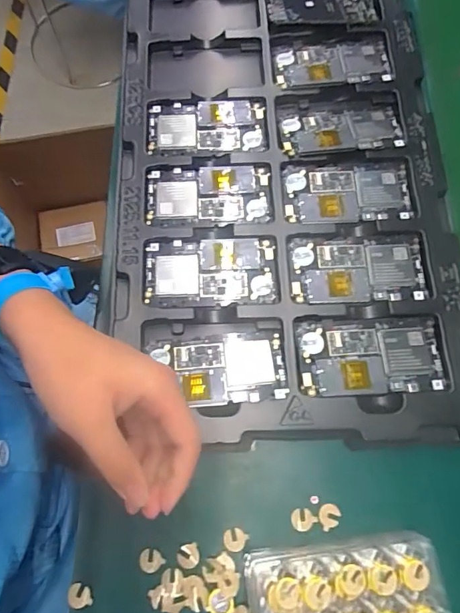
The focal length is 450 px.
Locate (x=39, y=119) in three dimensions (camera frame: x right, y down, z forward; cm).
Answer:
(-58.9, -58.1, 134.2)

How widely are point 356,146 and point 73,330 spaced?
0.342m

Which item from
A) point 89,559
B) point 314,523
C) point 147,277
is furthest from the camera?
point 89,559

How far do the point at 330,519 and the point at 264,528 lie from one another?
55mm

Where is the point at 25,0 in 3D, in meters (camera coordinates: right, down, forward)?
(-0.592, -0.886, 1.232)

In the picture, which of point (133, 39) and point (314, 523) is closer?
point (314, 523)

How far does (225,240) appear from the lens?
1.471 feet

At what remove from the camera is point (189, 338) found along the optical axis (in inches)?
16.77

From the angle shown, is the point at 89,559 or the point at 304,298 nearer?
the point at 304,298

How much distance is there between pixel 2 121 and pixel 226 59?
3.604 ft

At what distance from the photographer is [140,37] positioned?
0.507m

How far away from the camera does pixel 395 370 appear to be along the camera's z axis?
41.3cm

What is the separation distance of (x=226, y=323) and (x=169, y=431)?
14.7cm

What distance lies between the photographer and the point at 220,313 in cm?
43.3

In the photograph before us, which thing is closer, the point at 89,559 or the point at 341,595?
the point at 341,595

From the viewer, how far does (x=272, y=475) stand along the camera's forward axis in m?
0.404

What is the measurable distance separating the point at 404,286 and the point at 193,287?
199 millimetres

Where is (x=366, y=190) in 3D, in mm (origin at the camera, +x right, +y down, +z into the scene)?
(137, -118, 463)

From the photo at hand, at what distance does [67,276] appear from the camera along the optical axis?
0.357m

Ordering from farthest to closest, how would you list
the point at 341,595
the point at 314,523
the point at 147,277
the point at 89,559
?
the point at 89,559
the point at 147,277
the point at 314,523
the point at 341,595

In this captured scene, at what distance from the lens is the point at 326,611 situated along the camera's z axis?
1.155 feet

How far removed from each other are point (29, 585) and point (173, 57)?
585mm

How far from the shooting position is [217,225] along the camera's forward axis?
456 millimetres
